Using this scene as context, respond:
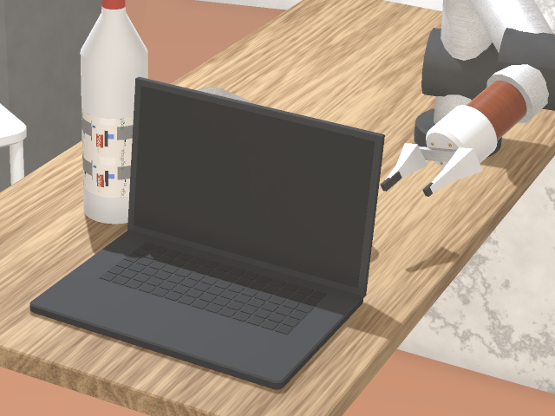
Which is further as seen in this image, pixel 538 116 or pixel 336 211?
pixel 538 116

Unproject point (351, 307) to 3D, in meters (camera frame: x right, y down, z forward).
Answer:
(0.091, 0.122, 1.829)

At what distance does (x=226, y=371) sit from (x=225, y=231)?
0.268 meters

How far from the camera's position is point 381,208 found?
2.101 meters

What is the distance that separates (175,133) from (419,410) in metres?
1.294

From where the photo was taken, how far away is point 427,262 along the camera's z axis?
77.34 inches

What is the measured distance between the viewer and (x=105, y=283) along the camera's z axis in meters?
1.856

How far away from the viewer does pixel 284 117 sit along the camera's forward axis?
1831mm

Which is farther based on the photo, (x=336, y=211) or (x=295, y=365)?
(x=336, y=211)

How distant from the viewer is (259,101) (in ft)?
7.982

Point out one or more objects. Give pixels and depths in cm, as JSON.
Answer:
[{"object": "bottle", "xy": [109, 111], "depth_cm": 195.3}]

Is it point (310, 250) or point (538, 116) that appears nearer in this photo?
point (310, 250)

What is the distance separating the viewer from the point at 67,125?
148.92 inches

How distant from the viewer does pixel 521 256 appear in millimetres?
3005

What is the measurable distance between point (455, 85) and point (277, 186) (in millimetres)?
472

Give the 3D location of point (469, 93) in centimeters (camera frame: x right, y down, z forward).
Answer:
(28.6, -17.1, 222.4)

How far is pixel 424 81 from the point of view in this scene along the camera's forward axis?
2233mm

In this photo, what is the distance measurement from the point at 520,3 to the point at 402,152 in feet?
0.904
